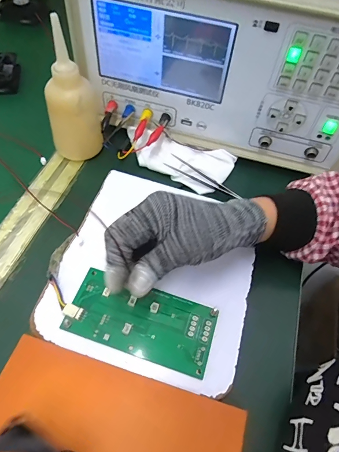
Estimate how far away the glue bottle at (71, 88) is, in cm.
38.6
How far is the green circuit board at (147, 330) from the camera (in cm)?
30.2
